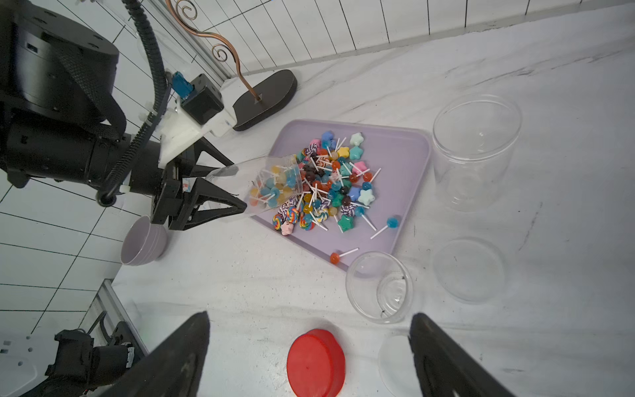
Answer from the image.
TCP lateral offset to the lilac tray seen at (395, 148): Right: 0.135 m.
fingertip-to-red lid lateral offset: Right: 0.008 m.
tool tip to the lilac tray along axis: 0.287 m.
Up/down to aim the fingers at the red lid (camera frame): Down.
fingers to the red lid forward along the approach axis: 0.092 m.
